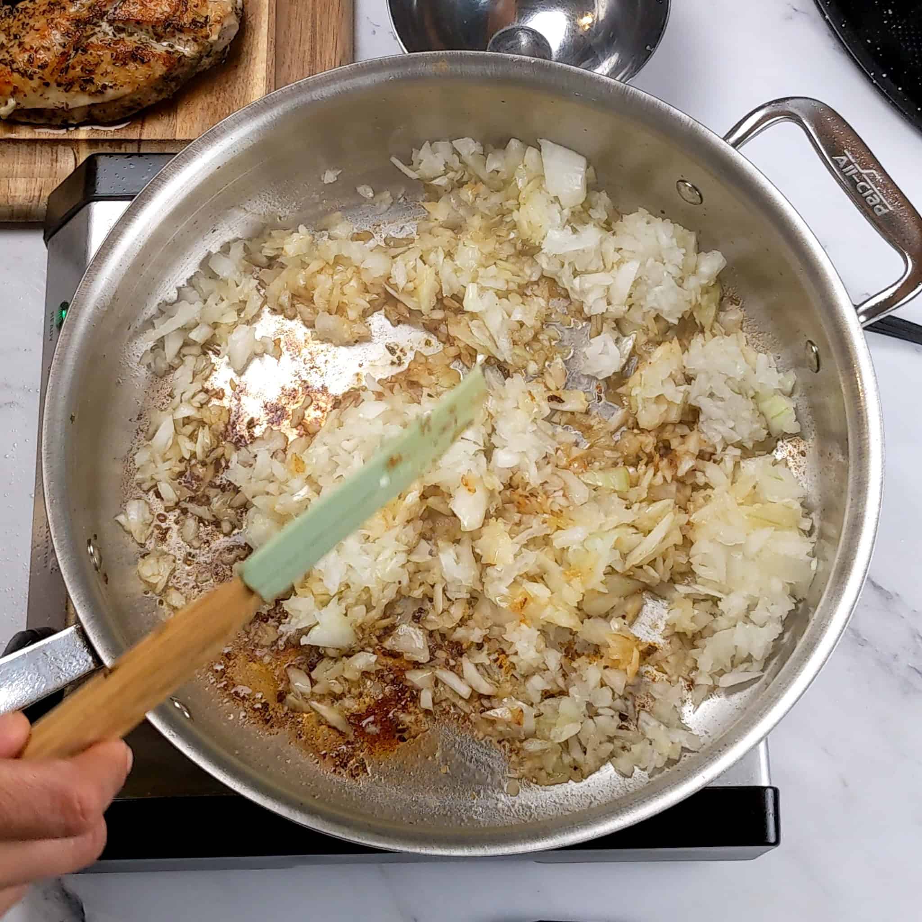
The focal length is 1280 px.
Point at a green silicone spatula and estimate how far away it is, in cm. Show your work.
Location: (252, 585)
Opposite edges: (23, 754), (484, 389)
Span in pixels = √((484 - 23)² + (754 - 389)²) = 588 px
Real span ≈ 21.5 cm
Distance = focal length · real span / span in pixels = 1280 · 21.5 / 588 = 46.8 cm
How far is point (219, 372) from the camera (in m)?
0.702
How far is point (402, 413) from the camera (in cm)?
66.8
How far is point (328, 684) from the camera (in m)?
0.648
